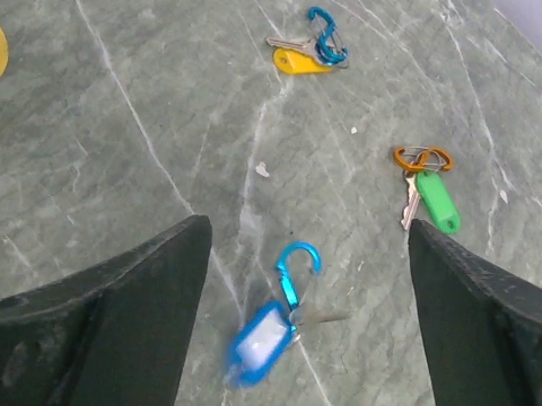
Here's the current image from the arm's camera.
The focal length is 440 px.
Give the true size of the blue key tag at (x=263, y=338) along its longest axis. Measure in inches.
1.6 in
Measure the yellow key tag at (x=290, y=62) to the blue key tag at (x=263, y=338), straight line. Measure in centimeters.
18.1 cm
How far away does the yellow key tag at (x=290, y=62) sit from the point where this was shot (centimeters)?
30.3 cm
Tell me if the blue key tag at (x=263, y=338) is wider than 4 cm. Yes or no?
no
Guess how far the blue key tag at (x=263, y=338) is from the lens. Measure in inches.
8.4 in
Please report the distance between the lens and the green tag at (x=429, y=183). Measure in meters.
0.309 m
